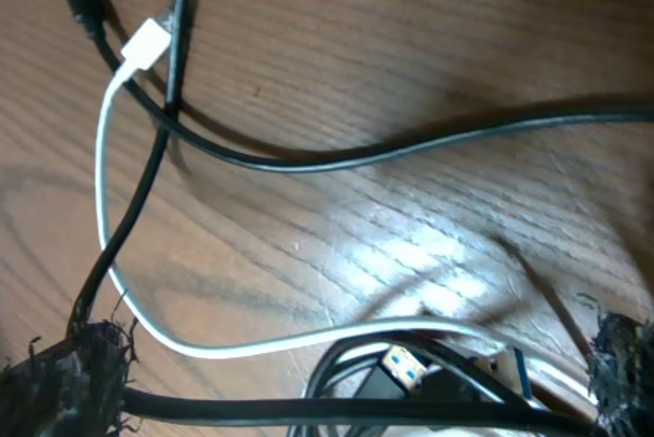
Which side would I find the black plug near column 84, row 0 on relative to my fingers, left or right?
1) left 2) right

1

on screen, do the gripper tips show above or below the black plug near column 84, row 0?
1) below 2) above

1

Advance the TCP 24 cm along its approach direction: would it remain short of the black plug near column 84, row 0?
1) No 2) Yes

1

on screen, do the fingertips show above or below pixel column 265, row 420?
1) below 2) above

2

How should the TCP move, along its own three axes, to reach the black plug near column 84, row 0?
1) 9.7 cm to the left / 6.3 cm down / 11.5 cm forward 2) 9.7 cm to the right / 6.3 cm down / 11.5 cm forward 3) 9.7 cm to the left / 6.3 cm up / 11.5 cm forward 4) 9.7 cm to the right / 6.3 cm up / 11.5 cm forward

3

